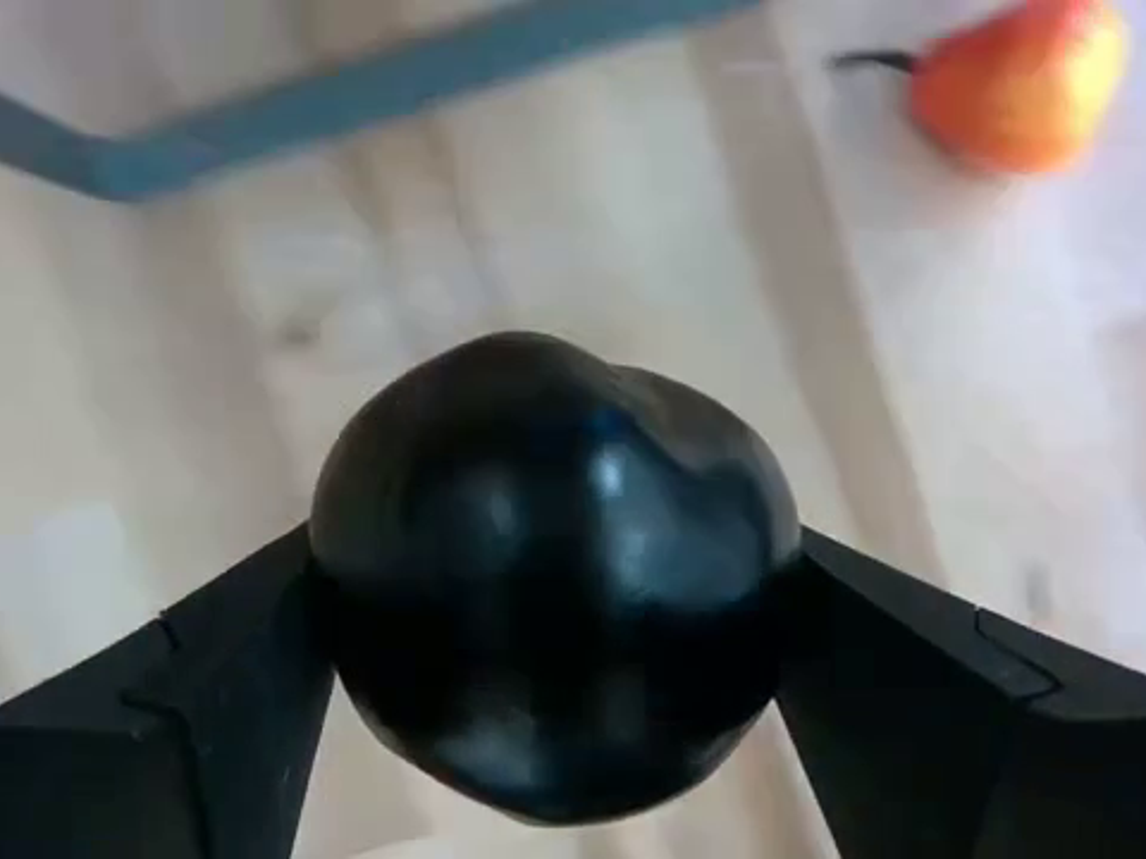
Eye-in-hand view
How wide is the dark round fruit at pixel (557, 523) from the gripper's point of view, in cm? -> 5.6cm
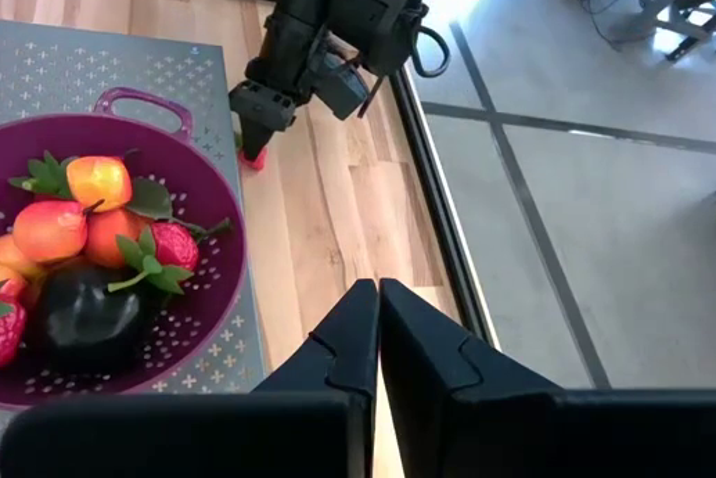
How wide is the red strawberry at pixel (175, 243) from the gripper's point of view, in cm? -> 2.0cm
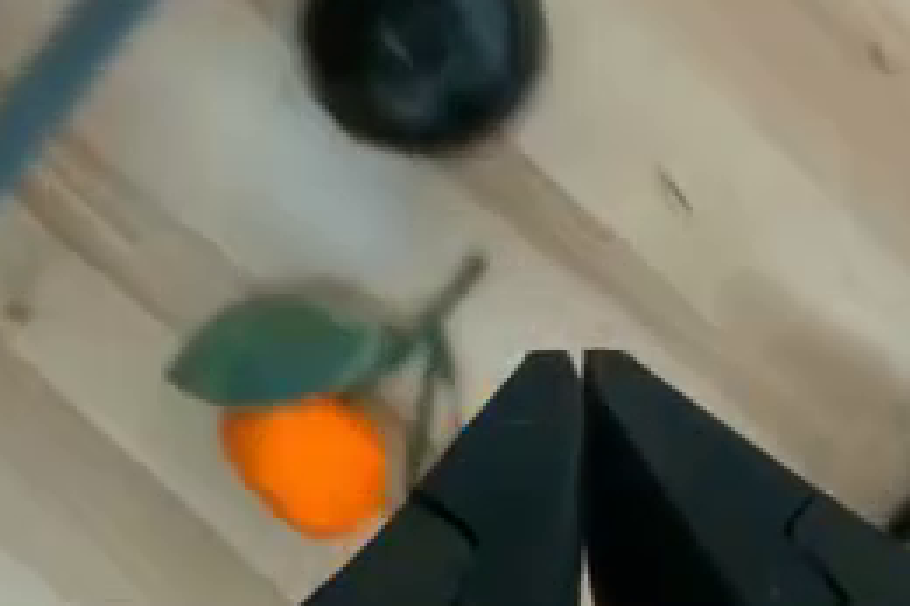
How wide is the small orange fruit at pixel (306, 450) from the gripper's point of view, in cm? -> 3.3cm
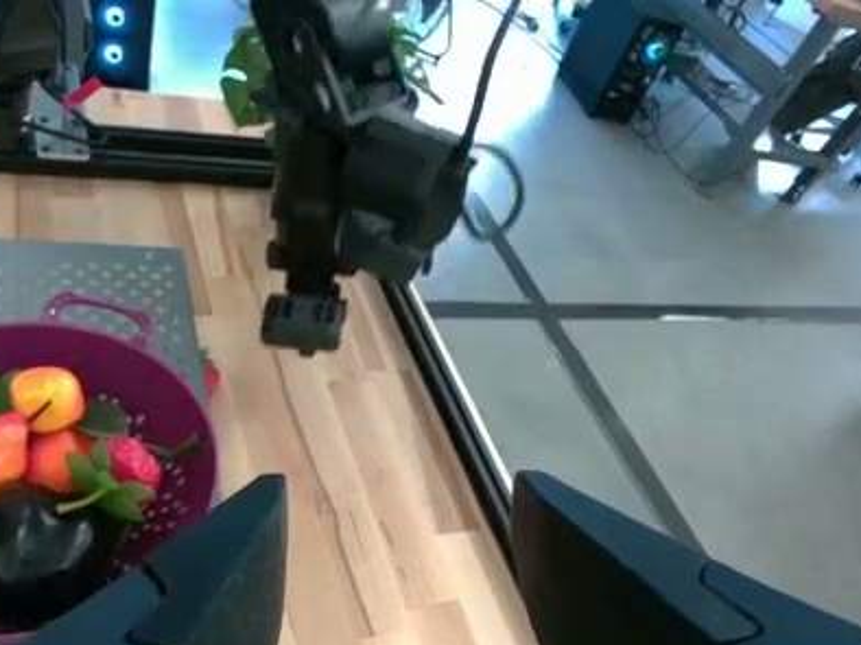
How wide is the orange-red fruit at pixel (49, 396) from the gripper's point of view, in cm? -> 2.9cm
